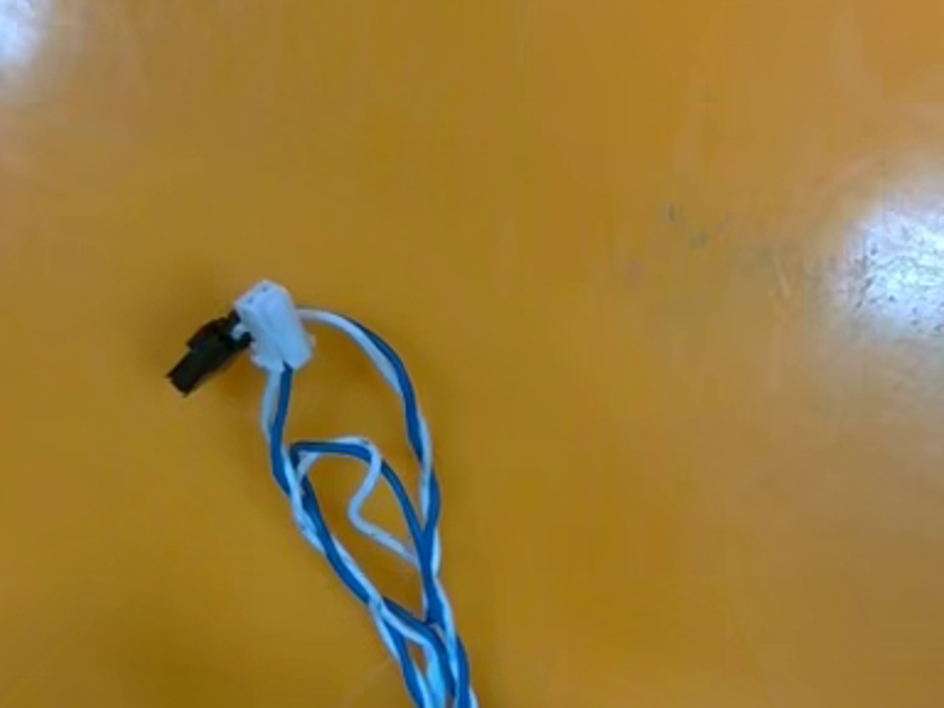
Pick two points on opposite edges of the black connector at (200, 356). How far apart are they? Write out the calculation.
Physical size ≈ 1.0 cm
Opposite edges: (170, 381), (242, 322)
Size in the image = sqrt((242 - 170)^2 + (381 - 322)^2) = 93 px
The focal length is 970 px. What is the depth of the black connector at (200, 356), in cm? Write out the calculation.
Depth = focal length * physical size / size in the image = 970 * 1.0 / 93 = 10.4 cm
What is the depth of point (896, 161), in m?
0.115
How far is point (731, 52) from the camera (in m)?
0.111
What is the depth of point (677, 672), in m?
0.124
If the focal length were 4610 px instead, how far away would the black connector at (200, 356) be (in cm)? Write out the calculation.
Depth = focal length * physical size / size in the image = 4610 * 1.0 / 93 = 49.6 cm
